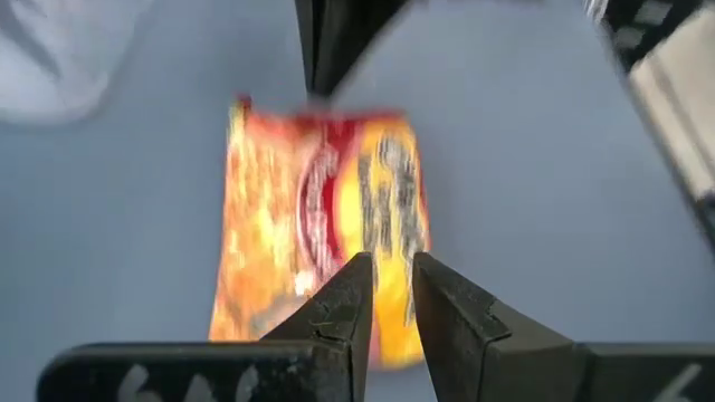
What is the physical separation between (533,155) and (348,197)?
0.565 feet

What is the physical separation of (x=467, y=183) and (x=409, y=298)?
10.9 cm

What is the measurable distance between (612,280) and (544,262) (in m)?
0.051

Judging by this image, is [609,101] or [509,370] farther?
[609,101]

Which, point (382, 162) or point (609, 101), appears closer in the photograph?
point (382, 162)

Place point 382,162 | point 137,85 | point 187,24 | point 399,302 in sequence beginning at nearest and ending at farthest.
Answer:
1. point 399,302
2. point 382,162
3. point 137,85
4. point 187,24

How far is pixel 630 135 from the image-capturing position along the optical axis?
1.031ft

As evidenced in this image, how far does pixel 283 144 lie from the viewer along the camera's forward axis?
0.174 m

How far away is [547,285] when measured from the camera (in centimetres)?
22.0

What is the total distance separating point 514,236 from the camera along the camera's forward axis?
0.232 metres

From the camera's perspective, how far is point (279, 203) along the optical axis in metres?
0.160

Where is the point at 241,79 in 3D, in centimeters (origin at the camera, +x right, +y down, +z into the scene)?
(-7.8, -8.2, 23.8)

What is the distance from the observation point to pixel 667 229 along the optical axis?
0.885 feet

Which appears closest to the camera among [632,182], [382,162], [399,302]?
[399,302]

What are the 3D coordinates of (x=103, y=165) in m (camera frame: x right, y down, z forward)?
(-0.135, -0.020, 0.188)

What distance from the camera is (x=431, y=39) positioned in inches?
12.18

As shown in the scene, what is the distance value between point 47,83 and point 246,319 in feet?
0.595

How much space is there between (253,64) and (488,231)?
0.631 feet

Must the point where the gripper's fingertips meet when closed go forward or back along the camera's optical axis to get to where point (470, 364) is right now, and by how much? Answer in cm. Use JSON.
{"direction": "back", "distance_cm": 4.6}

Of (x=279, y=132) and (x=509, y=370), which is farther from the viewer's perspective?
(x=279, y=132)

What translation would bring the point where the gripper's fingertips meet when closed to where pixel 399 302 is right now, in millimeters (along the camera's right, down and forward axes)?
(7, 25, 53)

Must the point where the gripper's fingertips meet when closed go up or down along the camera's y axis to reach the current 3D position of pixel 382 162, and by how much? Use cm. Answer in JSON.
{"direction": "up", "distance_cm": 4.1}

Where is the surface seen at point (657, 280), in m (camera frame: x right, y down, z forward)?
(0.202, 0.052, 0.243)

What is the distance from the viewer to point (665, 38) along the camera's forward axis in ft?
1.692

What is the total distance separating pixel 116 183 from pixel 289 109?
10.7cm

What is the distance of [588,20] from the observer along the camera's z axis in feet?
1.284

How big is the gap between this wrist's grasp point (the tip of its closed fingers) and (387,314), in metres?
0.059
